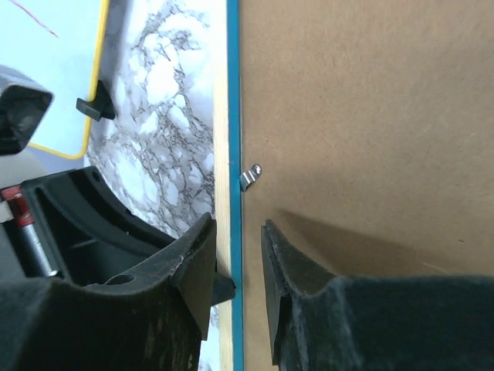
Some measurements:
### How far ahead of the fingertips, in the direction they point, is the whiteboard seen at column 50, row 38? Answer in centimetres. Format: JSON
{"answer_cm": 22.5}

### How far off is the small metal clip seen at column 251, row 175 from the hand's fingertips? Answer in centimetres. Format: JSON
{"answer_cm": 3.7}

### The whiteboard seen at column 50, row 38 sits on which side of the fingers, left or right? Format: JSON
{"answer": "left"}

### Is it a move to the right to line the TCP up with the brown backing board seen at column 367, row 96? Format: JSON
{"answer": true}

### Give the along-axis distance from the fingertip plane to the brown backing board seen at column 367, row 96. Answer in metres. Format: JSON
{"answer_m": 0.023}

